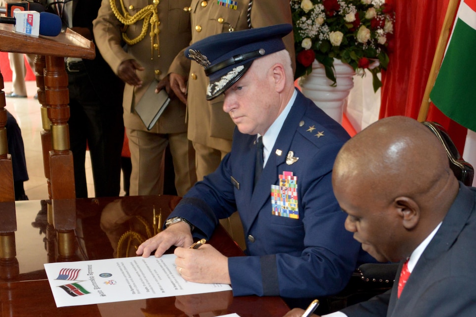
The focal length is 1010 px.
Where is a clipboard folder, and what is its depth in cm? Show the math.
Location: (152, 105)
Opposite edges: (145, 125), (157, 81)
Size in pixels = sqrt((157 - 145)**2 + (125 - 81)**2) = 46 px
Real size ~ 16.3 cm
Depth = focal length * real size / size in pixels = 1010 * 16.3 / 46 = 357.9 cm
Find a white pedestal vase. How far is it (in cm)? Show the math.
Location: (328, 90)
Opposite edges: (316, 61), (342, 120)
Size in pixels = sqrt((342 - 316)**2 + (120 - 61)**2) = 64 px
Real size ~ 23.1 cm
Depth = focal length * real size / size in pixels = 1010 * 23.1 / 64 = 364.5 cm
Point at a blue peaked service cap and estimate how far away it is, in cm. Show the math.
Location: (234, 54)
Opposite edges: (204, 68), (292, 27)
Size in pixels = sqrt((292 - 204)**2 + (68 - 27)**2) = 97 px
Real size ~ 22.4 cm
Depth = focal length * real size / size in pixels = 1010 * 22.4 / 97 = 233.2 cm
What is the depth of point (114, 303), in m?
2.041
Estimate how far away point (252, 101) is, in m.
2.344
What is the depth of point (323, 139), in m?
2.324
